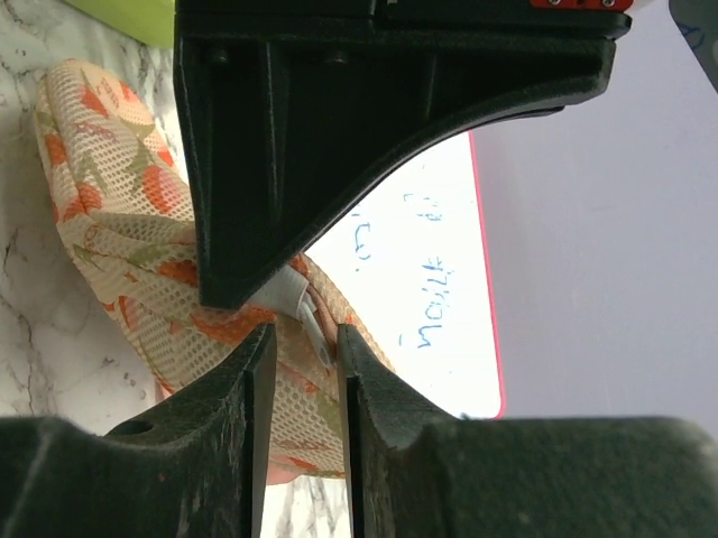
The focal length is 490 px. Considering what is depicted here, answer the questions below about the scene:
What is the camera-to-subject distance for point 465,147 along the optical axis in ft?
2.148

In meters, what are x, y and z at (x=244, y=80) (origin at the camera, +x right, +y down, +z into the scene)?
(-0.030, -0.049, 0.125)

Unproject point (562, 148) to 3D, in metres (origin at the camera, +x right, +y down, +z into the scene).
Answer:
(0.270, -0.161, 0.666)

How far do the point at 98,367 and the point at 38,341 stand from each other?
0.137 feet

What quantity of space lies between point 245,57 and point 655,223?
640 millimetres

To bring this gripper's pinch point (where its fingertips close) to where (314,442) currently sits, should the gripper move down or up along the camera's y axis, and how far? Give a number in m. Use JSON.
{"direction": "down", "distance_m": 0.043}

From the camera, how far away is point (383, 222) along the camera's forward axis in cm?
54.2

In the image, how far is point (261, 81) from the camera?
0.117 metres

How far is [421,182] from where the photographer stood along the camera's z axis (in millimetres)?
591

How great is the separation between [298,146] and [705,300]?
2.115 ft

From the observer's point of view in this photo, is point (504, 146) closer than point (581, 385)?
No

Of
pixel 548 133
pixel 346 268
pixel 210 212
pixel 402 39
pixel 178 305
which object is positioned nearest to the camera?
pixel 402 39

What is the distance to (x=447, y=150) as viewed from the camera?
631 mm

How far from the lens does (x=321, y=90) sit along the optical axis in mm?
123

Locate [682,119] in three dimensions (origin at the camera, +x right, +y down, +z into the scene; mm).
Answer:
(394, -183, 616)

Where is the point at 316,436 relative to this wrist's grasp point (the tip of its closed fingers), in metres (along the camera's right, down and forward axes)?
(0.002, 0.040, 0.023)

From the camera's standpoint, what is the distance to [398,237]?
552 millimetres

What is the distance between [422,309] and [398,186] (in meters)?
0.144

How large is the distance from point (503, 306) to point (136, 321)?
59.3cm

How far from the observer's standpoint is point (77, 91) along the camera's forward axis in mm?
240

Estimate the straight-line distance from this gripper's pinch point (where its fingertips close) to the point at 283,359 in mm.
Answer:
17

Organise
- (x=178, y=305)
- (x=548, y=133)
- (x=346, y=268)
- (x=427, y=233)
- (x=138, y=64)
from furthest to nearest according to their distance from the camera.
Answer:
(x=548, y=133) > (x=427, y=233) > (x=346, y=268) > (x=138, y=64) > (x=178, y=305)

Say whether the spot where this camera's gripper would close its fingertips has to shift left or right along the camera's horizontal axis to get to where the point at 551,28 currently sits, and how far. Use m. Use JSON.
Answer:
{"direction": "right", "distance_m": 0.056}

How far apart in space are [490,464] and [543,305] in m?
0.684

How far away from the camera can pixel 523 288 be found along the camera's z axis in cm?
68.2

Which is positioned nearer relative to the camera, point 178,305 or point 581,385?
point 178,305

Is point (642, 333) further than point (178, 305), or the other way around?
point (642, 333)
